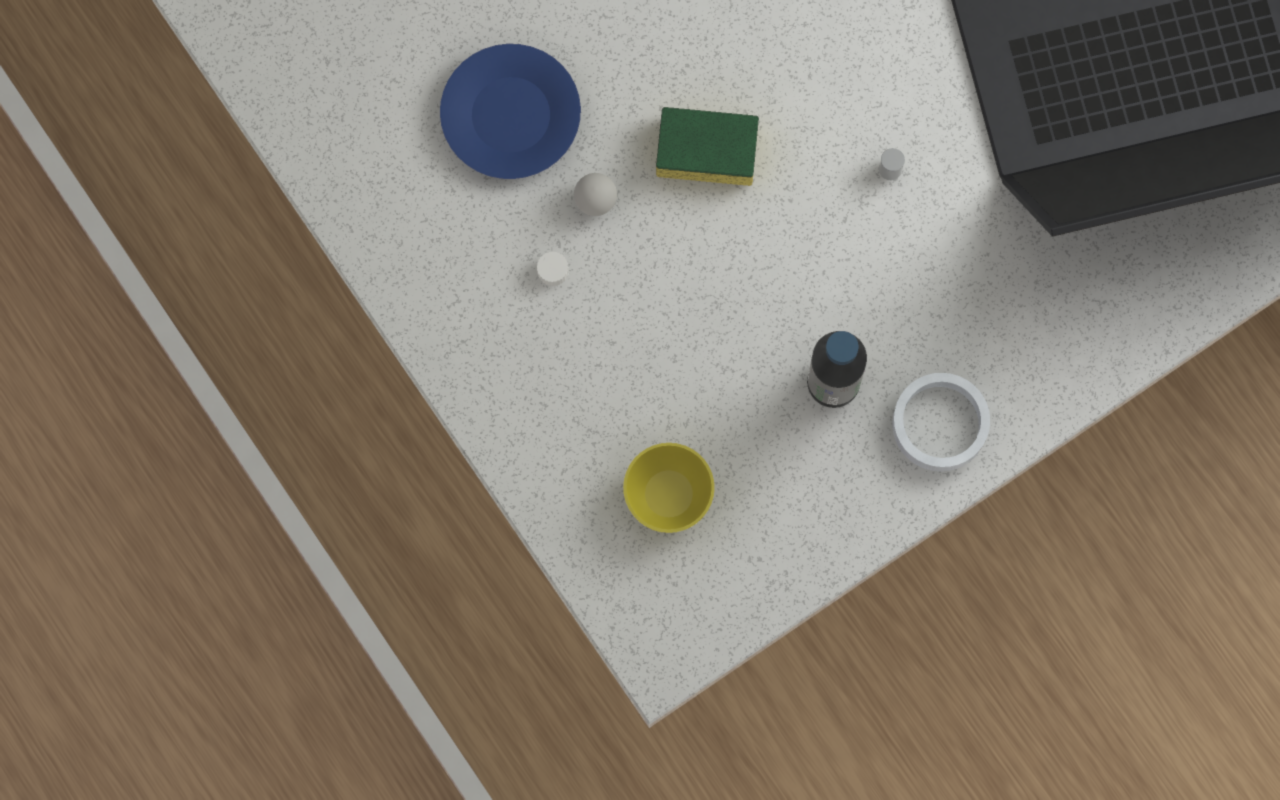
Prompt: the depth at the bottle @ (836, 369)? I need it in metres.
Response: 3.11 m, roughly.

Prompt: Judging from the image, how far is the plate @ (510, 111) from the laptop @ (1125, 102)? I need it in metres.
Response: approx 0.61 m

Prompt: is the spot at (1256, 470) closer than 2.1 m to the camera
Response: No.

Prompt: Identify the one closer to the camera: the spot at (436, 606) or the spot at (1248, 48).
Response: The closer one is the spot at (1248, 48).

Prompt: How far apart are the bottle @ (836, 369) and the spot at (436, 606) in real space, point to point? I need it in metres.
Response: I'd say 1.06 m.

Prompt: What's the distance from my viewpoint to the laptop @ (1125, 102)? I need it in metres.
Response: 3.29 m or so.

